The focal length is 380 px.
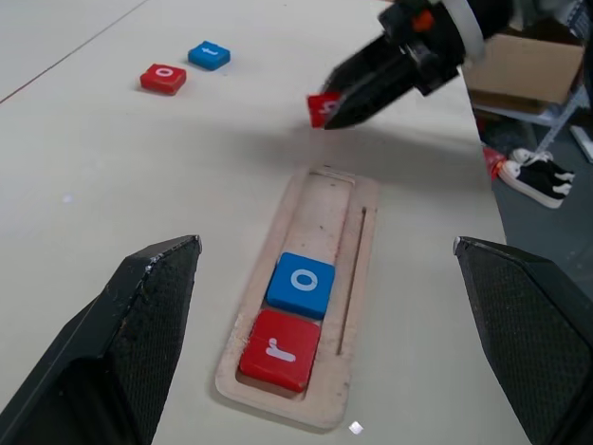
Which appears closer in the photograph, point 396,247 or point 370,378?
point 370,378

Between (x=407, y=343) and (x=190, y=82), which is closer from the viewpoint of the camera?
(x=407, y=343)

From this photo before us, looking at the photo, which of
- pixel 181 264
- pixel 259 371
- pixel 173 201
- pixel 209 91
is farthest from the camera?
pixel 209 91

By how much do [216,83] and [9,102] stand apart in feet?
0.534

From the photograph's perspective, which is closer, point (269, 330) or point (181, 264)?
point (181, 264)

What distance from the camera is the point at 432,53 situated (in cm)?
23.9

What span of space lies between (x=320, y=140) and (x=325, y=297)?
15.0cm

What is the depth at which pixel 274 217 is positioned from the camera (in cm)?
23.9

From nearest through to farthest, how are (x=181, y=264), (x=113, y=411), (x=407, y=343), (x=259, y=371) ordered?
(x=113, y=411), (x=181, y=264), (x=259, y=371), (x=407, y=343)

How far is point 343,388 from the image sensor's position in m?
0.171

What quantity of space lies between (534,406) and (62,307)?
19.5 centimetres

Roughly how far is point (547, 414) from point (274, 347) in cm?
12.2

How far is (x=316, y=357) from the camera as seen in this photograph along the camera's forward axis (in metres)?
0.177

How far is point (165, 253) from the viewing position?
80 millimetres

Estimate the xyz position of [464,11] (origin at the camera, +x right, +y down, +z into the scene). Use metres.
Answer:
(0.100, -0.126, 0.222)

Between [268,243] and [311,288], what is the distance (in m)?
0.040

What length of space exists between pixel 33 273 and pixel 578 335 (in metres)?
0.224

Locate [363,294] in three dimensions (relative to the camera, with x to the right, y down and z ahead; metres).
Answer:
(0.037, 0.040, 0.208)

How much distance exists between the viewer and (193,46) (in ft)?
1.266

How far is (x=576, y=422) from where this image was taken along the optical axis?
62 millimetres

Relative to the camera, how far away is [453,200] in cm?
27.6

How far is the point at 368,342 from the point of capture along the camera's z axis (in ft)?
0.626

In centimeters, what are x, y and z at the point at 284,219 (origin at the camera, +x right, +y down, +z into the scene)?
(-0.8, -0.2, 23.5)
